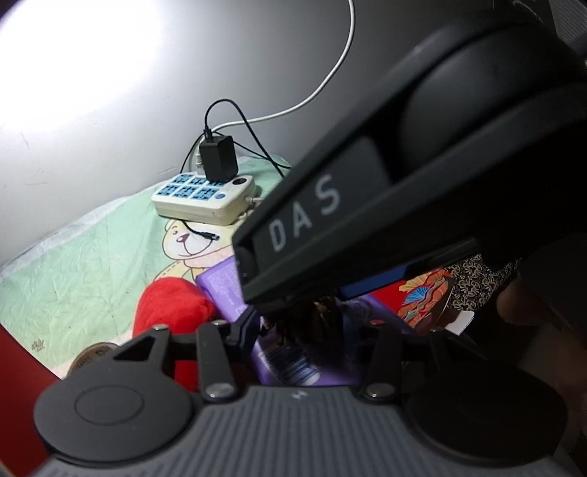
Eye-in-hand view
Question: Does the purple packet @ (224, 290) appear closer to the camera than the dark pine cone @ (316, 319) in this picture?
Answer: no

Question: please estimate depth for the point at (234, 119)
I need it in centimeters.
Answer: It's roughly 47.6 centimeters from the lens.

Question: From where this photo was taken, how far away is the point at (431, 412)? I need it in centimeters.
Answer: Roughly 4.8 centimeters from the viewpoint.

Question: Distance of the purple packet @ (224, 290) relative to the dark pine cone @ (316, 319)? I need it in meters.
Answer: Estimated: 0.085 meters.

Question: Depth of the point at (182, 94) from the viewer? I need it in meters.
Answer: 0.403 meters or so.

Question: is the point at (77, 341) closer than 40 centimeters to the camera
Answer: yes

